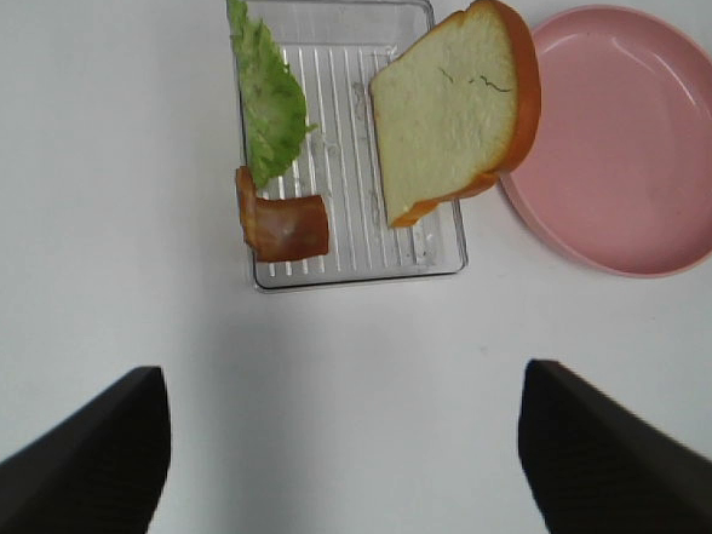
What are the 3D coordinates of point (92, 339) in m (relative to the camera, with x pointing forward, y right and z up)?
(0.353, -0.155, -0.043)

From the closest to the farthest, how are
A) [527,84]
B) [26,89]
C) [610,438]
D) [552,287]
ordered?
1. [610,438]
2. [527,84]
3. [26,89]
4. [552,287]

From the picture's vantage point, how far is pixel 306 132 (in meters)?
0.41

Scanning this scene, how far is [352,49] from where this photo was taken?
1.404 feet

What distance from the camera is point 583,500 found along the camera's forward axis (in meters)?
0.10

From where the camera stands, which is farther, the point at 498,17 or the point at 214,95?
the point at 214,95

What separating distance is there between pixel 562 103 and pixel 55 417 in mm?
406

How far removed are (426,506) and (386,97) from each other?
0.27 m

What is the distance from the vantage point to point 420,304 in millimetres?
409

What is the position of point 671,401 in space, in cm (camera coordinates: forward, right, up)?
(44.6, 22.9, -9.7)

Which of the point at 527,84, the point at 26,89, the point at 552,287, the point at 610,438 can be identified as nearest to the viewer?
the point at 610,438

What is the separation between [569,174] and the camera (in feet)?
1.48

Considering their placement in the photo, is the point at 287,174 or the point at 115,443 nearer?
the point at 115,443

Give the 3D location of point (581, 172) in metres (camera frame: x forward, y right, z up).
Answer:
(0.453, 0.170, 0.071)

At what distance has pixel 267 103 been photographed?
39.2 cm

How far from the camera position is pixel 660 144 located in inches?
18.66

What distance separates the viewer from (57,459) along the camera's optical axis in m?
0.08

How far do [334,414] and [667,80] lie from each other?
368 mm

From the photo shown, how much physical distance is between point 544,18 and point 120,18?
316 mm

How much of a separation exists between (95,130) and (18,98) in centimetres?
4.8

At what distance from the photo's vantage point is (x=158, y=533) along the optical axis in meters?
0.35

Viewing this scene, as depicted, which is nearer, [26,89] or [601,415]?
[601,415]

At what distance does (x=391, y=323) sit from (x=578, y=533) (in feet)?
0.99
